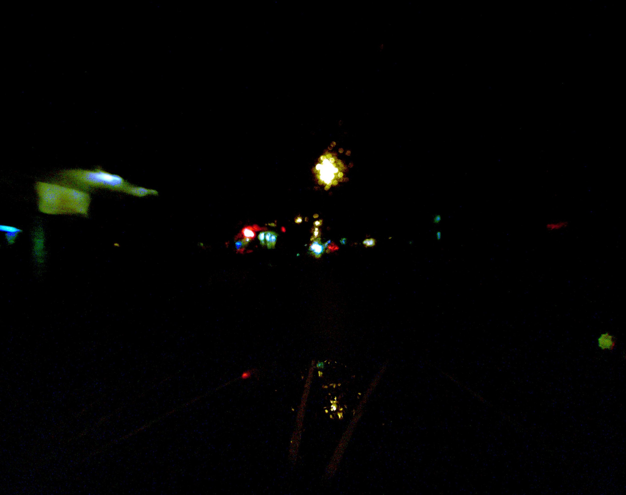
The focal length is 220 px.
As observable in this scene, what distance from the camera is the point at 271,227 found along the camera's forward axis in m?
30.1

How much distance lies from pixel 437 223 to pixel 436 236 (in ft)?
4.08

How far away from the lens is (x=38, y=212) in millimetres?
5763

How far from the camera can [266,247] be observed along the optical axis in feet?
103

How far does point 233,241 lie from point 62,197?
1287cm

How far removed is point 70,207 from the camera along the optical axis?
6.52m

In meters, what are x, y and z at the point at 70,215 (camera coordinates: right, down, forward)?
(-7.22, -1.02, 6.51)

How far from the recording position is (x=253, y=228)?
2245 cm

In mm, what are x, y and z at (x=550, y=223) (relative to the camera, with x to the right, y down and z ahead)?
(9663, -1084, 8980)

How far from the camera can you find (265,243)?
3131cm

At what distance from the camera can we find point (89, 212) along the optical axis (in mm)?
7015

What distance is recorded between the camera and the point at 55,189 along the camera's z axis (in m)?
6.16

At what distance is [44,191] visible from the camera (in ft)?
19.4

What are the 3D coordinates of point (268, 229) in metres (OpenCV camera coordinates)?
(-5.29, -2.35, 25.38)
